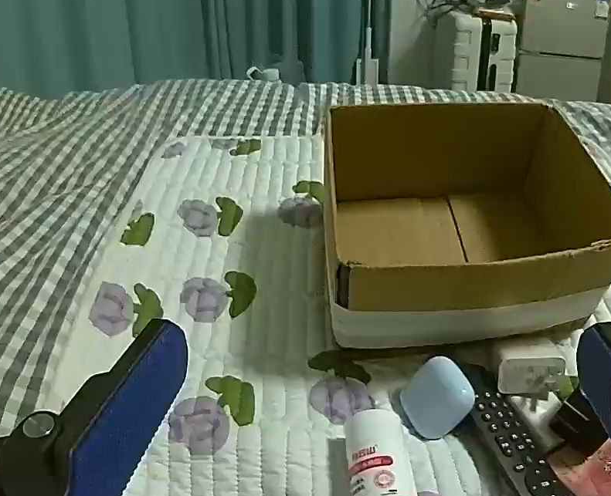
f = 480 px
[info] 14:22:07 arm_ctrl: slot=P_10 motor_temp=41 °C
(1) Give the depth of point (514, 145) relative to the camera. (Unit: mm) Digits only.
Solution: 419
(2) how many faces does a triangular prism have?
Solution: five faces
(3) Work out whether the black remote at (527, 455) or the open cardboard box at (469, 215) is the more distant one.
Solution: open cardboard box
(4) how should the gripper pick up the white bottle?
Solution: close gently around the sides of the bottle so it doesn't get squeezed or tipped over.
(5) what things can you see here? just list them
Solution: cardboard box, white bottle, light blue case, black remote, quilted mat, curtains, suitcase
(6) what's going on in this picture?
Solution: a gripper with blue pads is over a bed with a floral quilted mat, an empty open box and a few small items beside it.
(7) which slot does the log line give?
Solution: P_10
